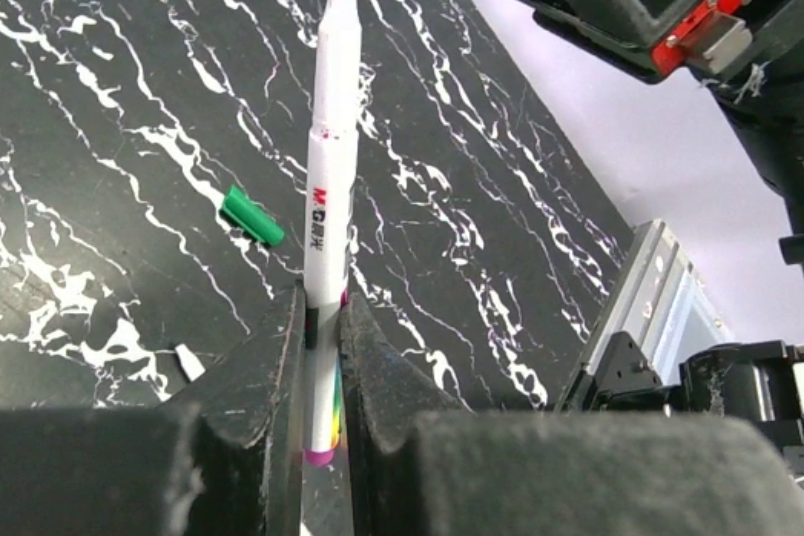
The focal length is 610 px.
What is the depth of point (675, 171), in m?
0.628
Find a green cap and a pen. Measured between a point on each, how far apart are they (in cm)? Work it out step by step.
Green cap: at (240, 208), depth ≈ 34.3 cm
Pen: at (332, 143), depth ≈ 11.8 cm
Gap in the image plane ≈ 5.2 cm
Depth gap = 34.3 − 11.8 = 22.5 cm
Distance = √(gap in the image plane² + depth gap²) = √(5.2² + 22.5²) = 23.1 cm
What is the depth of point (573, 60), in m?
0.620
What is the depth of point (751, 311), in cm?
65.7
